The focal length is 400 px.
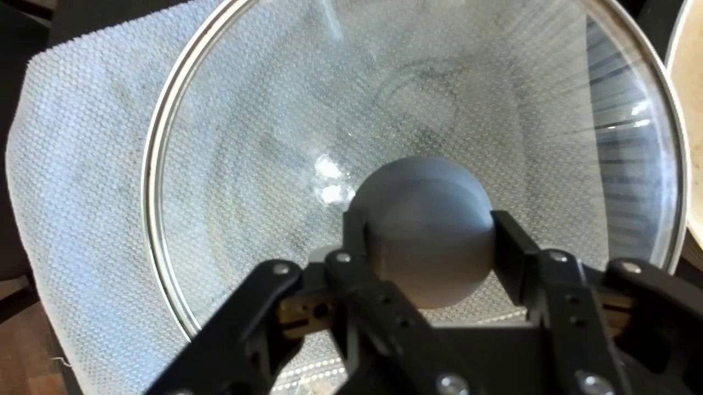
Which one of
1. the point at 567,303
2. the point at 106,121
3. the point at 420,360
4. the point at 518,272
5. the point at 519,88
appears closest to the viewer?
the point at 420,360

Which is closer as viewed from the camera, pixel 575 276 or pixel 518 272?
pixel 575 276

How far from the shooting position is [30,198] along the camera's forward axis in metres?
0.30

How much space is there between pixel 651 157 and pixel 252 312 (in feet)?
0.67

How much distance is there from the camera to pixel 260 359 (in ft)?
0.31

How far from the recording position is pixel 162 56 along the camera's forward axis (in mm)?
281

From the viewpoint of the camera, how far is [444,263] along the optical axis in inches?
5.80

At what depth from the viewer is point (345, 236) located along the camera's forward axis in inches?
5.61

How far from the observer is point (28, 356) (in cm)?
121.9

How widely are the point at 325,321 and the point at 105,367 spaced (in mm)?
284

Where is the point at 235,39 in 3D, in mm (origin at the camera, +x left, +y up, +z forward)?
(81, 110, 277)

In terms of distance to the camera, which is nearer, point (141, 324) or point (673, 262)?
point (673, 262)

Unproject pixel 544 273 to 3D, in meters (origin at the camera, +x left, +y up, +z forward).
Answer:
(-0.055, -0.022, 0.117)

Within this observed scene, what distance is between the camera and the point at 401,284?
0.494ft

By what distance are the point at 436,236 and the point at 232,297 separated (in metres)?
0.08

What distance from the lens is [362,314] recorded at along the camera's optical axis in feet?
0.31

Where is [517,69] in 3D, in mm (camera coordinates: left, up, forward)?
(-106, 83, 260)

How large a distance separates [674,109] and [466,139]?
0.379 feet

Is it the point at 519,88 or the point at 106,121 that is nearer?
the point at 519,88

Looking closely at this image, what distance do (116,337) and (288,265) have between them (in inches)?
10.44

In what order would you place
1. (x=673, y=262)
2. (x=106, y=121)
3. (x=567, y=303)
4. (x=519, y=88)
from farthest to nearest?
1. (x=106, y=121)
2. (x=519, y=88)
3. (x=673, y=262)
4. (x=567, y=303)

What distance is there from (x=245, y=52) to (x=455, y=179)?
0.622 feet

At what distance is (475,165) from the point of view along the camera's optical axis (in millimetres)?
277
